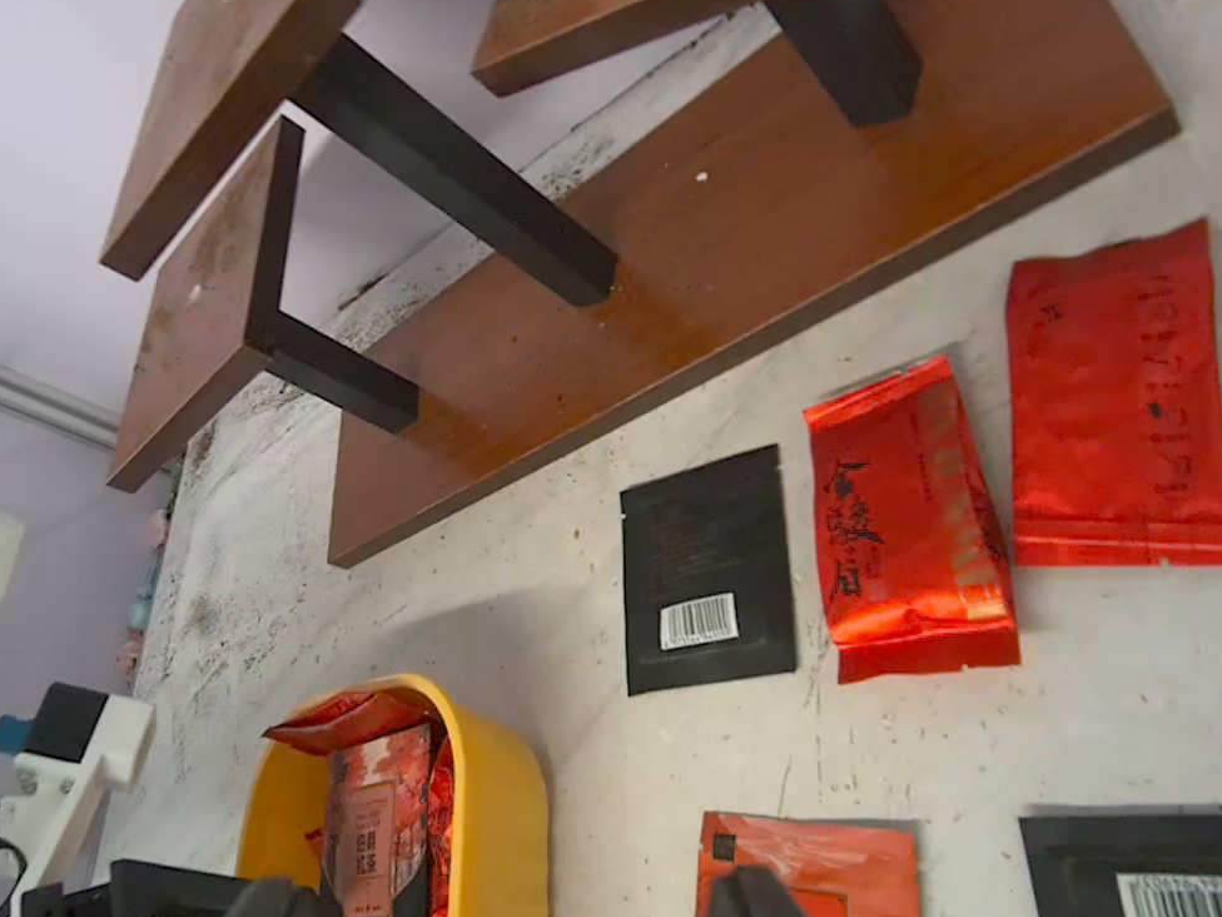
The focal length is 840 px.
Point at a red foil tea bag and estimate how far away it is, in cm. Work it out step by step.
Position in the image: (913, 560)
Endpoints: (888, 377), (928, 672)
Apparent size = sqrt((928 - 888)**2 + (672 - 377)**2) = 298 px
Actual size ~ 10.2 cm
Depth = focal length * actual size / apparent size = 840 * 10.2 / 298 = 28.8 cm
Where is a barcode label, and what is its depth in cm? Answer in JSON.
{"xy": [1197, 915], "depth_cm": 21.0}
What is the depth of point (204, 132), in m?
0.269
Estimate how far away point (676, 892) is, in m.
0.315
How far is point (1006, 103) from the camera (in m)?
0.311
